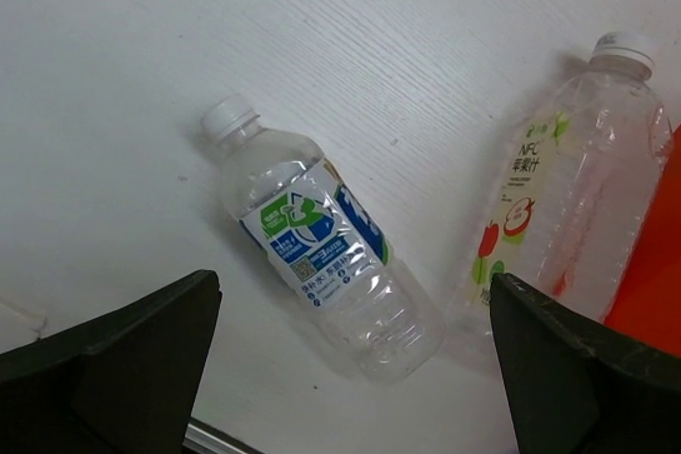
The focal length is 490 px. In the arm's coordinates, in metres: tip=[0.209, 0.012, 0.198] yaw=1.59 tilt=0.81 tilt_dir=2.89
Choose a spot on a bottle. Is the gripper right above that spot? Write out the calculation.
Bottle: at (285, 194)
Where the gripper would land: (300, 232)
Offset right in the image ~ -0.008 m
Offset up in the image ~ 0.021 m
Image right, in the arm's axes = (cos(yaw), sin(yaw)) = (cos(1.59), sin(1.59)) = (-0.019, 1.000)
Image up, in the arm's axes = (-sin(yaw), cos(yaw)) = (-1.000, -0.019)
Move = offset right * image right + offset up * image up = -0.008 * (-0.019, 1.000) + 0.021 * (-1.000, -0.019) = (-0.021, -0.008) m
Goal = tip + move = (0.209, 0.012) + (-0.021, -0.008) = (0.188, 0.004) m
Distance to move = sqrt((-0.021)**2 + (-0.008)**2) = 0.022 m
Lined up (within 0.02 m)? 0.022 >= 0.02, so no
